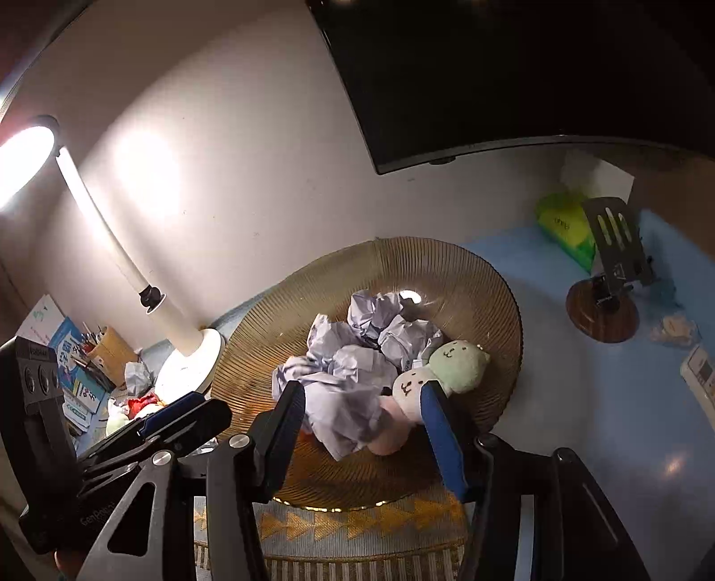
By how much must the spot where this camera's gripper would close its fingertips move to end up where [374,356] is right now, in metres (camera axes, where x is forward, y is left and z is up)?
(0.092, -0.010, 0.004)

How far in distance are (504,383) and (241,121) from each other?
0.37 m

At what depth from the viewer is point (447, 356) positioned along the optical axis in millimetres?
199

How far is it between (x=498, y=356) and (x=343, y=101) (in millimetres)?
308

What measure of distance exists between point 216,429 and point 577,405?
0.26m

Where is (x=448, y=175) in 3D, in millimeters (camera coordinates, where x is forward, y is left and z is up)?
(312, -115, 184)

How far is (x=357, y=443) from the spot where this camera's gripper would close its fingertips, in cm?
5.7

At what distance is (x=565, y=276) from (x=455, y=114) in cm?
22.7

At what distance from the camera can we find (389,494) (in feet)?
0.40

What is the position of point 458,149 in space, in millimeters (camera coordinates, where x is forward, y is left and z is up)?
(199, -86, 147)

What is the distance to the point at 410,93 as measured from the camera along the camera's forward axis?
0.544ft

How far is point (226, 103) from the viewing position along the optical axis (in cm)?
22.8

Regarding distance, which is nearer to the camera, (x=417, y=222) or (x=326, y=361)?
(x=326, y=361)

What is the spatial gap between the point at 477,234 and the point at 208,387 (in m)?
0.44

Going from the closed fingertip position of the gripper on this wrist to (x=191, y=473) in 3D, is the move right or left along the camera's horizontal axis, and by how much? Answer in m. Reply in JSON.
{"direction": "left", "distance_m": 0.053}

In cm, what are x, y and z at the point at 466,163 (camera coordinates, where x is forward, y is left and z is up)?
(30.1, -13.8, 19.9)

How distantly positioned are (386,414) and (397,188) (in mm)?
274

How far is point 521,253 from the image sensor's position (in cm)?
32.1

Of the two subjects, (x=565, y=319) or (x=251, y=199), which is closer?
(x=565, y=319)

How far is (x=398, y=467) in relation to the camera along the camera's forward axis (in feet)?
0.55

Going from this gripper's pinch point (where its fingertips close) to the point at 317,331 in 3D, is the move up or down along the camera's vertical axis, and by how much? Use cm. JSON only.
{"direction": "up", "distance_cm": 2.3}

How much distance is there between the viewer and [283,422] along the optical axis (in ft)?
0.30

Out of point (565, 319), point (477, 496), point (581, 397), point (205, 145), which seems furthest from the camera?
point (205, 145)

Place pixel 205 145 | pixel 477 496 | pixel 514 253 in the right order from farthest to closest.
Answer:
pixel 514 253
pixel 205 145
pixel 477 496

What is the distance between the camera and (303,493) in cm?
14.6

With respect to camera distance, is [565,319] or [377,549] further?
[565,319]

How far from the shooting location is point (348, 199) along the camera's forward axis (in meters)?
0.33
